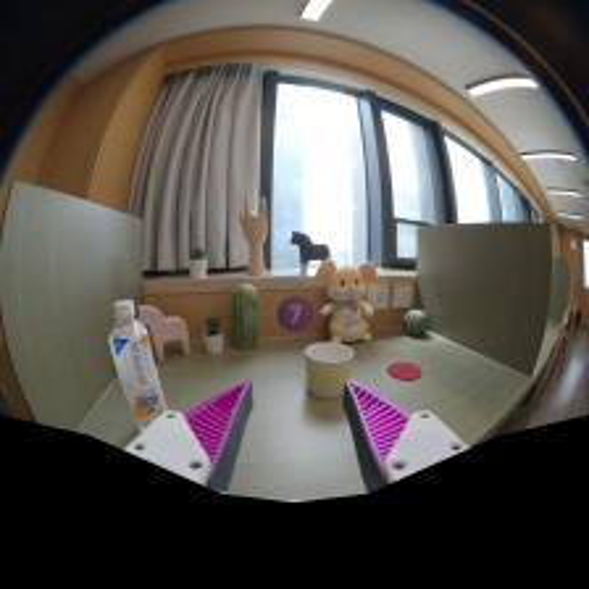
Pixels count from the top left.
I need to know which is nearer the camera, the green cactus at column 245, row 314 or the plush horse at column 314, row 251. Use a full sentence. In this photo, of the green cactus at column 245, row 314 and the plush horse at column 314, row 251, the one closer to the camera is the green cactus.
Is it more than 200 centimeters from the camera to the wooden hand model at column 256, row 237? No
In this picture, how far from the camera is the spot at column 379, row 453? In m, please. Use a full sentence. The spot at column 379, row 453 sits 0.071 meters from the camera.
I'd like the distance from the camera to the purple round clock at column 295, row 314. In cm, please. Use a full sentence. Relative to the camera, the purple round clock at column 295, row 314 sits at a depth of 74.5 centimeters.
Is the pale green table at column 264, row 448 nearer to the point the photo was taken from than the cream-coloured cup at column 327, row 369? Yes
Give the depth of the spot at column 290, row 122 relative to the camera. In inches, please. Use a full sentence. The estimated depth of the spot at column 290, row 122 from the camera is 46.7 inches.
